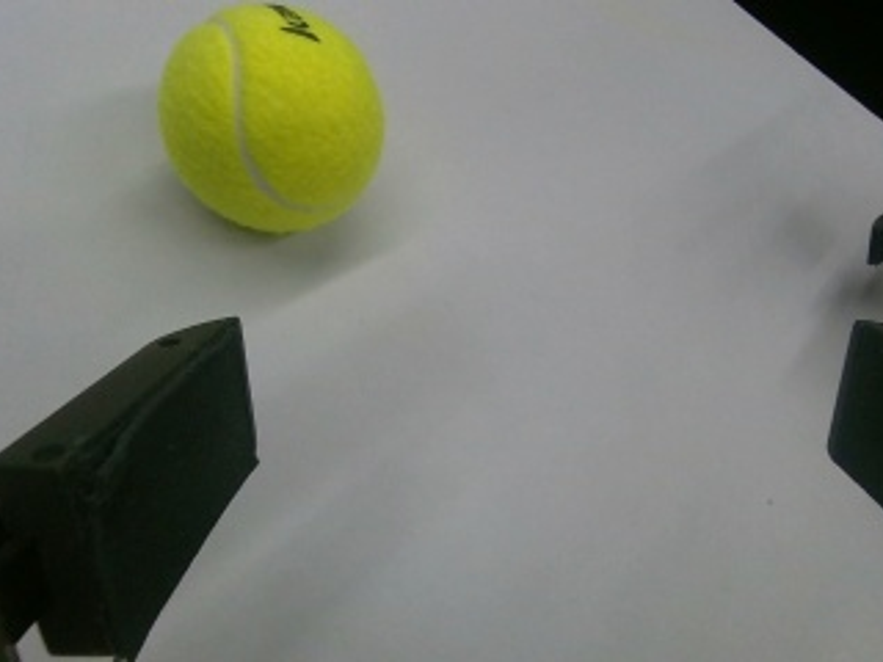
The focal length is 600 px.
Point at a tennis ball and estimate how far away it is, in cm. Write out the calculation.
Pixel: (271, 117)
Opposite edges: (158, 118), (382, 118)
Apparent span = 382 - 158 = 224 px
Actual span ~ 6.2 cm
Depth = focal length * actual span / apparent span = 600 * 6.2 / 224 = 16.6 cm
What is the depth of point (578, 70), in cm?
32.6
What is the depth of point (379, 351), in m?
0.20
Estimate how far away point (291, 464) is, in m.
0.17
